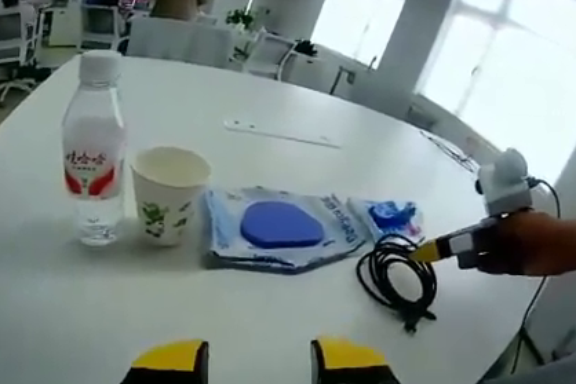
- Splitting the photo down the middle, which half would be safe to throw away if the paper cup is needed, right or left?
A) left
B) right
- B) right
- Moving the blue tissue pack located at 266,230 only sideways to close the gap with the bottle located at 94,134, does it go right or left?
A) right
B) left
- B) left
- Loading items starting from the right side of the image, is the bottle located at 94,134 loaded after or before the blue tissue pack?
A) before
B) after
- B) after
